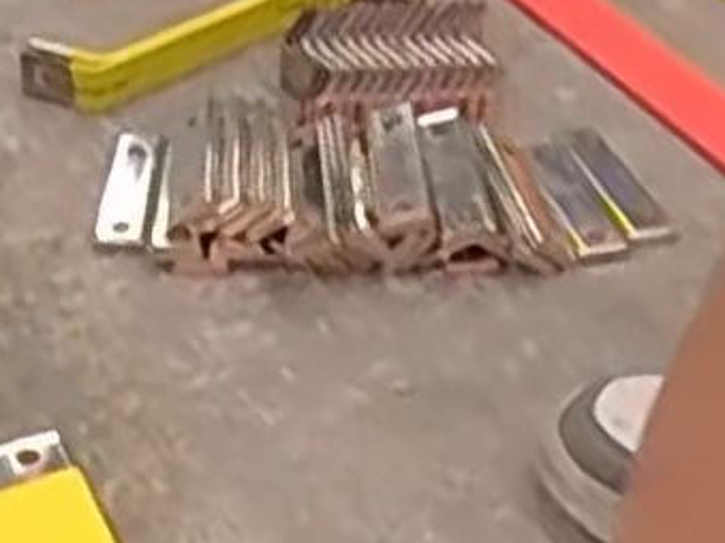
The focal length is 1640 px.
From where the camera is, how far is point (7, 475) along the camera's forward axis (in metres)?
0.715

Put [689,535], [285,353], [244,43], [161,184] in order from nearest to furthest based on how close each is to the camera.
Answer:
[689,535] < [285,353] < [161,184] < [244,43]

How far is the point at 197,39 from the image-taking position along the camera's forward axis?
3.299 ft

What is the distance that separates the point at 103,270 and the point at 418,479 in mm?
219

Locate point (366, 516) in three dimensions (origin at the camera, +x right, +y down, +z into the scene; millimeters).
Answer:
(2, 106, 718)

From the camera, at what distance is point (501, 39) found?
1.067 m

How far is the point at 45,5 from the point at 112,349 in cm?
37.8

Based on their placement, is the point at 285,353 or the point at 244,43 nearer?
the point at 285,353

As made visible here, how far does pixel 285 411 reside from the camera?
0.774 m

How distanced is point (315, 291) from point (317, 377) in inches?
2.54

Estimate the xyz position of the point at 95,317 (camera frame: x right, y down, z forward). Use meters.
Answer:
(-0.134, 0.023, 0.816)

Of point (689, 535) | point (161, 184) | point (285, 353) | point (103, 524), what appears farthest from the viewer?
point (161, 184)

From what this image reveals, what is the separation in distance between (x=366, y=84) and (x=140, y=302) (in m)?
0.217

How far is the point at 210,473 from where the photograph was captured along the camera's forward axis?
0.736 meters

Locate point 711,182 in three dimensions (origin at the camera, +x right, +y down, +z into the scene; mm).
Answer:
(197, -50, 950)

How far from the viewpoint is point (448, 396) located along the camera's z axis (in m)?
0.782

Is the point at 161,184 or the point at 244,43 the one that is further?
the point at 244,43

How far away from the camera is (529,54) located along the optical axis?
1.060 metres

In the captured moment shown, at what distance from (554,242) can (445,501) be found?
198mm

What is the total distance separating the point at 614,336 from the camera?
2.714 feet

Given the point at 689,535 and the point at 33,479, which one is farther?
the point at 33,479

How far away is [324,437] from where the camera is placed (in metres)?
0.759

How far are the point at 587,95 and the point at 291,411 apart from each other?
348 mm
